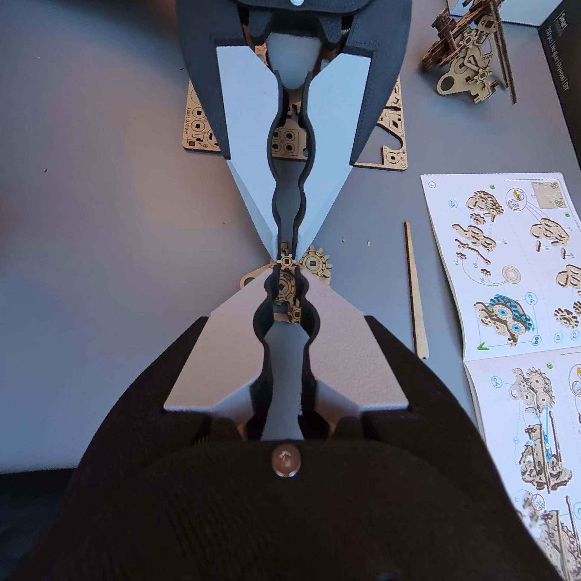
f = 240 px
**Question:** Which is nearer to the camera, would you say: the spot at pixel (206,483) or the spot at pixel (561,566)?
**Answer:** spot at pixel (206,483)

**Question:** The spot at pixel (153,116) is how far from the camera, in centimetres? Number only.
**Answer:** 18.7

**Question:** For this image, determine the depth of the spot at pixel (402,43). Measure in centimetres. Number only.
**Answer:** 10.0

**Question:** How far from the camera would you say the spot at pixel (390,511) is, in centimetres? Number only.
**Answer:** 4.3

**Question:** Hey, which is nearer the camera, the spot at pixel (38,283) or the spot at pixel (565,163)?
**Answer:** spot at pixel (38,283)

